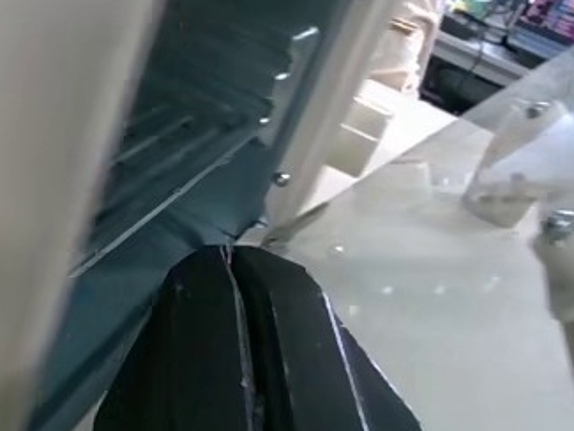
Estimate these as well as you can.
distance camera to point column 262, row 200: 36.1 centimetres
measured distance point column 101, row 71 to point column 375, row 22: 25.7 centimetres
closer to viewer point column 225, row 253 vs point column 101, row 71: Point column 101, row 71
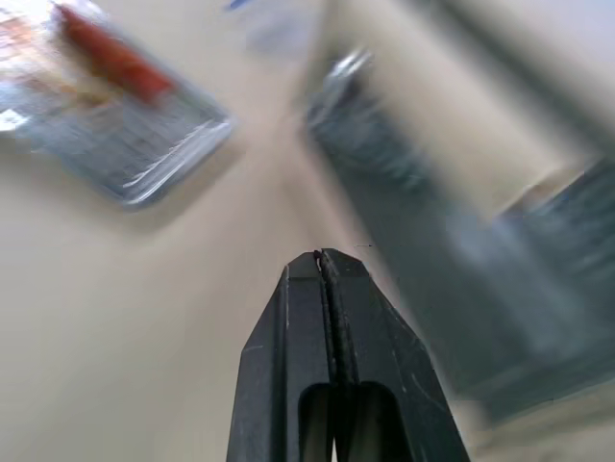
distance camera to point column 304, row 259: 8.9 centimetres
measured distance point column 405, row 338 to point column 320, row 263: 2.8 centimetres
